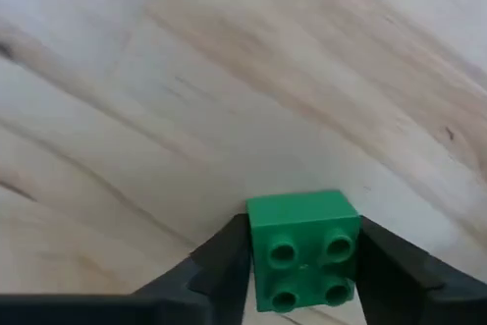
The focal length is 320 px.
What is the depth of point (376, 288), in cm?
8.2
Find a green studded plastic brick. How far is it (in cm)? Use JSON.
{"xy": [303, 223], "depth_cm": 8.9}
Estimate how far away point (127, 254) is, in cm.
10.6
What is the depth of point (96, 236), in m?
0.102
